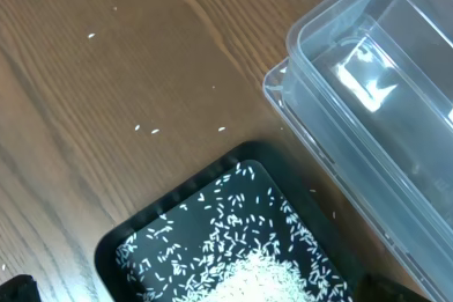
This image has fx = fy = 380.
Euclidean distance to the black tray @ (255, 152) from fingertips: 11.3 inches
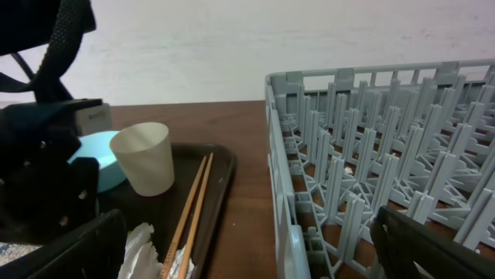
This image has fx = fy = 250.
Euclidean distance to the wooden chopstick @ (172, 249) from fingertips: 8.2 inches
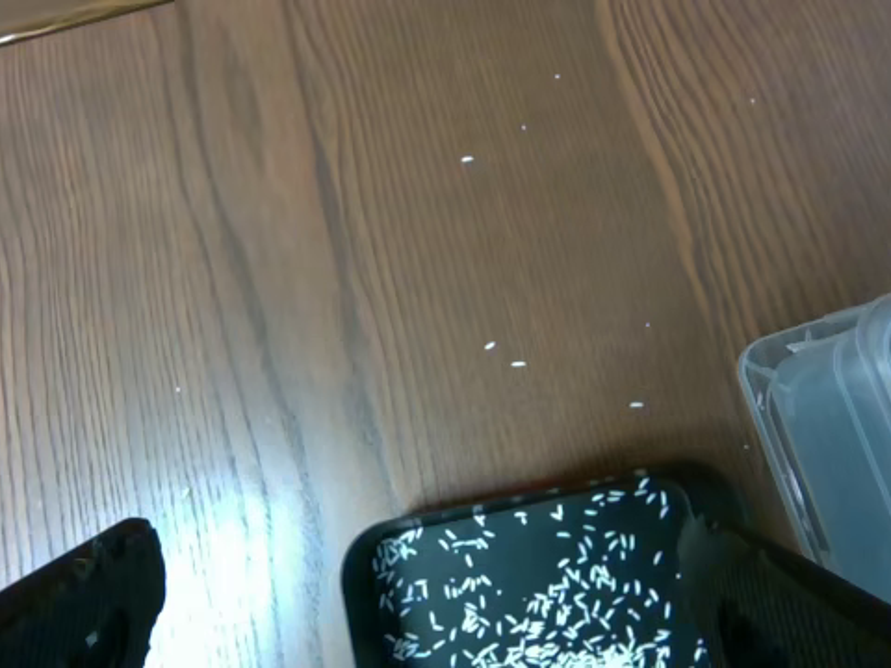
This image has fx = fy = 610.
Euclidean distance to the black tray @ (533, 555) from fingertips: 9.4 inches
